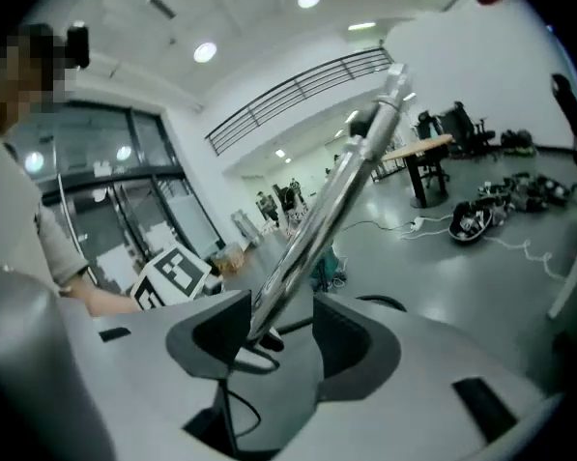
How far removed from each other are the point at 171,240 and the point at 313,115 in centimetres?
438.9

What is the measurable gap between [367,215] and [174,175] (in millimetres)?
4085

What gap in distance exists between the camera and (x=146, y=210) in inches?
74.11

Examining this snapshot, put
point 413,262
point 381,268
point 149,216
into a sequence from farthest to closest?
point 149,216 > point 381,268 > point 413,262

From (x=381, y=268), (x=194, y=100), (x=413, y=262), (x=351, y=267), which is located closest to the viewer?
(x=413, y=262)

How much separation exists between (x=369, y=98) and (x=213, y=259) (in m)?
6.15

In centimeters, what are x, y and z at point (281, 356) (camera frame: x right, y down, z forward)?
(-4.0, 93.3, 90.2)

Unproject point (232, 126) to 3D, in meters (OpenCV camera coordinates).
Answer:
(-1.658, -3.121, 3.599)

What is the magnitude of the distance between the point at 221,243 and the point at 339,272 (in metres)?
3.10

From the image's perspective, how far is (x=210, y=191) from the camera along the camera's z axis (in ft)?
10.82

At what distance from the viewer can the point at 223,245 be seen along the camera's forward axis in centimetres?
355.7

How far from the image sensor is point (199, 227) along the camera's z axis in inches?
118.38

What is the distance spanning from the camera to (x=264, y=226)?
16.416 ft

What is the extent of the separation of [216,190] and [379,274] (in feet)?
12.80

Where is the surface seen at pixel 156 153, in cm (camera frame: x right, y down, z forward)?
(-310.8, -179.4, 241.2)

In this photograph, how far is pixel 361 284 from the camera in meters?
1.16

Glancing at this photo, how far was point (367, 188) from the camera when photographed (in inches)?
139.30

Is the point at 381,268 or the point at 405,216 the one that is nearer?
the point at 381,268

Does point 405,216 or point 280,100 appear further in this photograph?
point 280,100

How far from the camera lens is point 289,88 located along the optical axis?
303.8 centimetres

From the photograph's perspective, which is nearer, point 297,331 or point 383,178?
point 297,331

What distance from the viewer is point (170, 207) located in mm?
2404

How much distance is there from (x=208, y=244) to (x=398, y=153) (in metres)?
3.83
